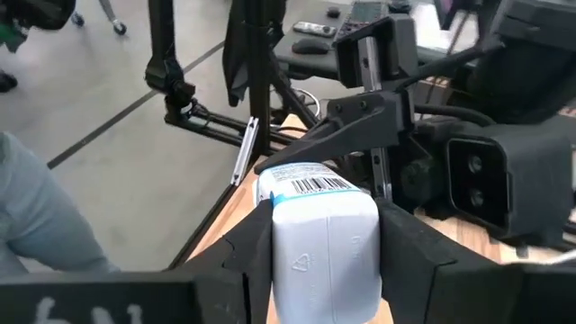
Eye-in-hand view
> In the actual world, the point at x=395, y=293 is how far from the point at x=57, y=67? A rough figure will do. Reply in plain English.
It comes to 3.6 m.
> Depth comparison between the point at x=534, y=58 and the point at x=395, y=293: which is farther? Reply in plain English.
It's the point at x=534, y=58.
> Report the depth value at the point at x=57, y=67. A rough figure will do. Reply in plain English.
The depth is 2.7 m.
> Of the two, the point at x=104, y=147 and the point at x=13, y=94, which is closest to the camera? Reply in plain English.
I'd say the point at x=104, y=147.
